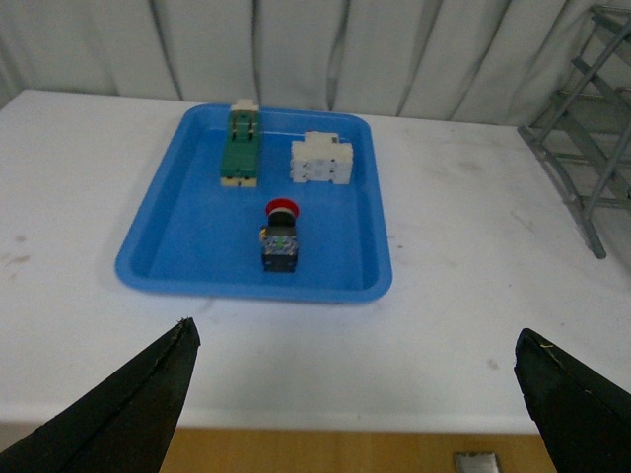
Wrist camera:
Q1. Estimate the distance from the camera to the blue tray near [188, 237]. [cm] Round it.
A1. 43

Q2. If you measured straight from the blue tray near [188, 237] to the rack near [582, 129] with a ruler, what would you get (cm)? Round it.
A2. 53

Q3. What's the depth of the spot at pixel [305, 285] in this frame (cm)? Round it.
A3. 40

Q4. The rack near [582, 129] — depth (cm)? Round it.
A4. 52

